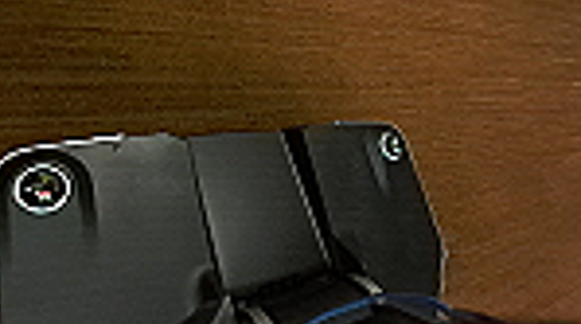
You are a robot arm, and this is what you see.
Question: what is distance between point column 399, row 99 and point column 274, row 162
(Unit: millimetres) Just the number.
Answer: 574

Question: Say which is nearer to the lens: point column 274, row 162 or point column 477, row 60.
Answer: point column 274, row 162

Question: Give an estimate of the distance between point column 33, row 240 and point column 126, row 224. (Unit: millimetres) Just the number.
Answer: 98

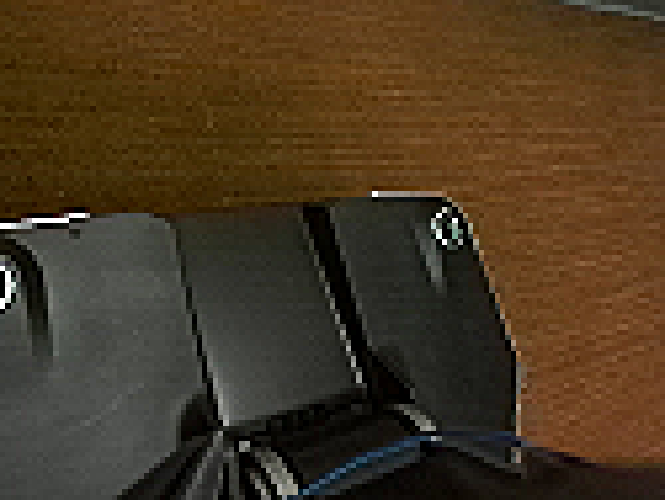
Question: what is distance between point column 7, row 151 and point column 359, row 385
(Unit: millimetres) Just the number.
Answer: 620

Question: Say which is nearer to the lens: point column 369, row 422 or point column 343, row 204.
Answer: point column 369, row 422

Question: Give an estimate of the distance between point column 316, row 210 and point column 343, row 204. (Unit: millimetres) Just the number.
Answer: 34

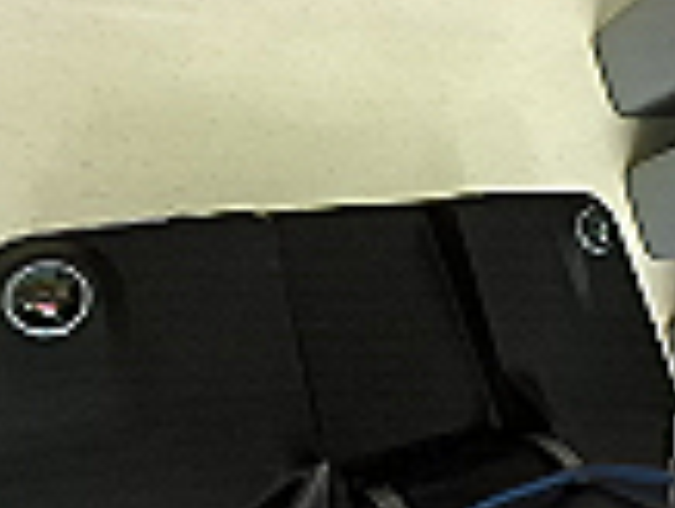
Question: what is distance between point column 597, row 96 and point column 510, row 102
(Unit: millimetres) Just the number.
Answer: 236

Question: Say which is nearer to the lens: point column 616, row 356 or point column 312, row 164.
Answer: point column 616, row 356

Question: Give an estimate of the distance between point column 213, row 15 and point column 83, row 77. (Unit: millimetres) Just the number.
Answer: 210

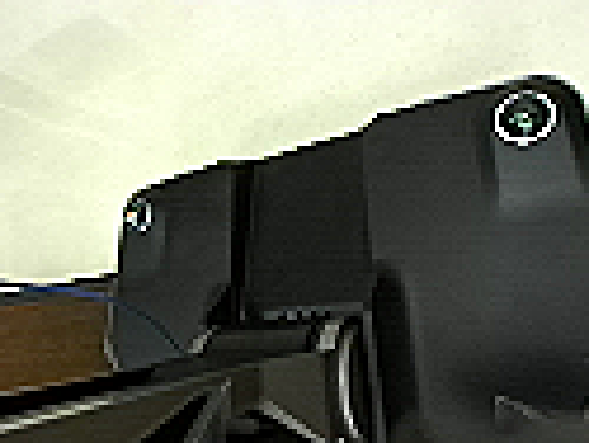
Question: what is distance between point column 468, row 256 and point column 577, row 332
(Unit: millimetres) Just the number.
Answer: 111

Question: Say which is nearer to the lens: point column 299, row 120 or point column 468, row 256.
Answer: point column 468, row 256

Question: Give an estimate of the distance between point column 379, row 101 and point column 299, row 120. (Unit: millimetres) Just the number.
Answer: 173

